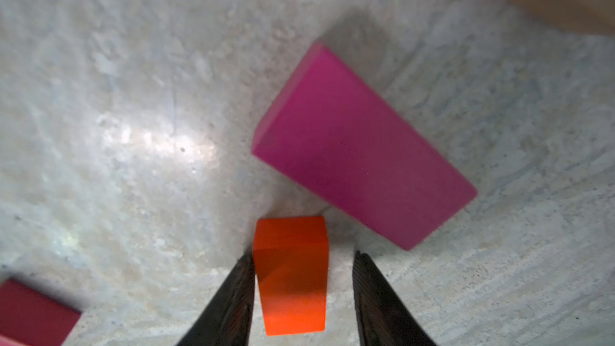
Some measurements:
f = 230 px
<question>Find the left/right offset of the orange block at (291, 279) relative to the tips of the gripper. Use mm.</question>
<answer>4 millimeters to the left</answer>
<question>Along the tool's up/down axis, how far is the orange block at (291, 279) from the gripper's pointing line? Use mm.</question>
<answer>12 millimeters up</answer>
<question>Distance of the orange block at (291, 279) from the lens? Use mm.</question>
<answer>around 83 millimeters</answer>
